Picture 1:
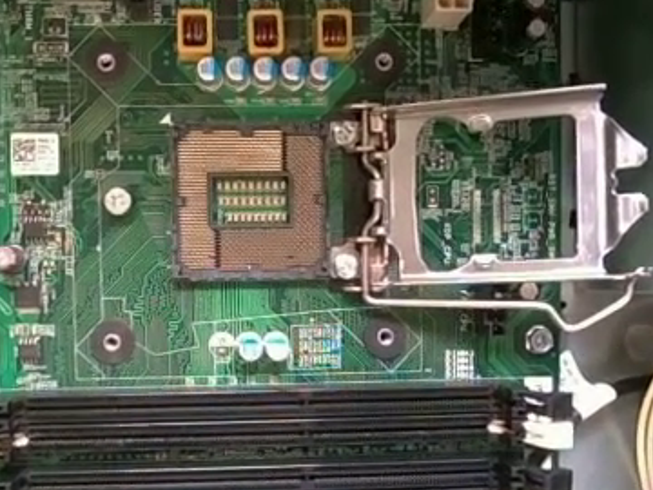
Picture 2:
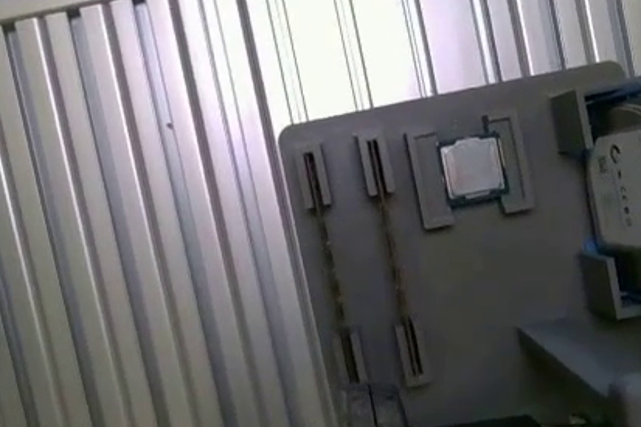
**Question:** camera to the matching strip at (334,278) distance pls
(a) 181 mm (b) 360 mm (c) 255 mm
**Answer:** b

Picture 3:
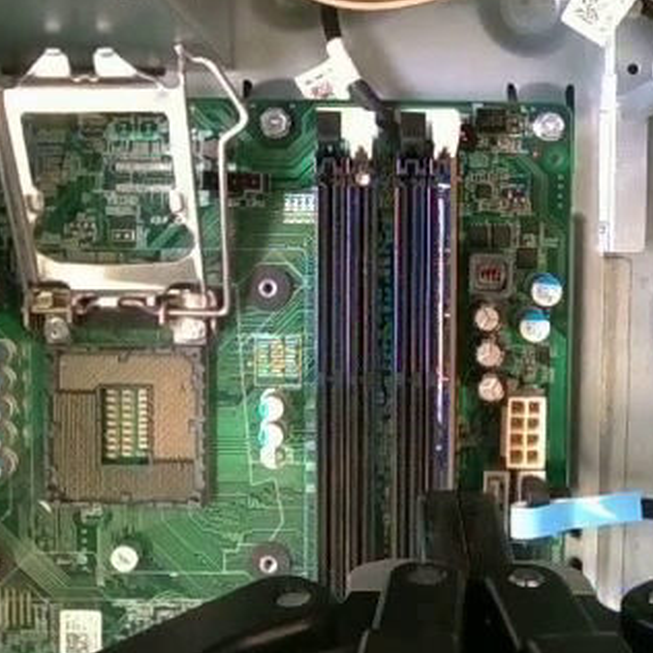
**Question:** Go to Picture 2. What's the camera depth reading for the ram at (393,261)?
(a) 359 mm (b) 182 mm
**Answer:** a

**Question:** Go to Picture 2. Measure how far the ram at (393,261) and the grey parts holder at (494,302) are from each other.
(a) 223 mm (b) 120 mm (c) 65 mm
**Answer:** c

